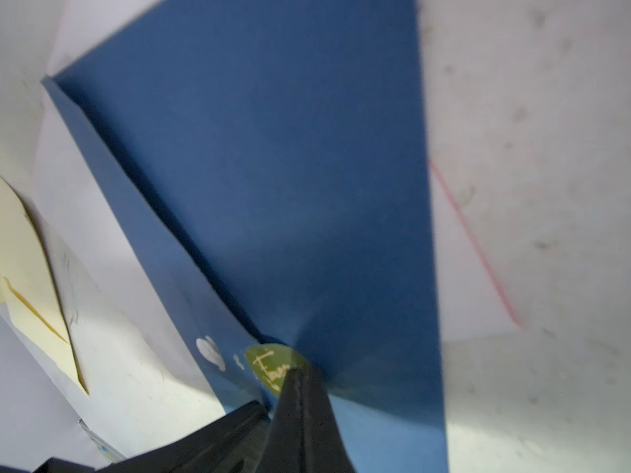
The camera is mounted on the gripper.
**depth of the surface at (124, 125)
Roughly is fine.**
82 mm

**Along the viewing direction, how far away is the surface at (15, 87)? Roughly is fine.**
104 mm

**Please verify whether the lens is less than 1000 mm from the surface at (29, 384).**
yes

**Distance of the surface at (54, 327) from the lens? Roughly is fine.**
253 mm

